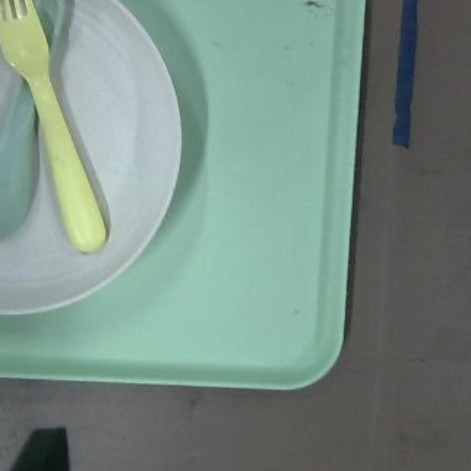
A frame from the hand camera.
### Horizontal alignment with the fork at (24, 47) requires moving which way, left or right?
left

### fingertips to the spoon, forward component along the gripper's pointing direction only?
25.0 cm

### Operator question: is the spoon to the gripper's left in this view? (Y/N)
Y

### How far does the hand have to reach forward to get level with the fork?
23.2 cm

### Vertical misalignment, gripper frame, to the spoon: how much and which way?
up: 4.6 cm

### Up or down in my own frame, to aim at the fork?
up

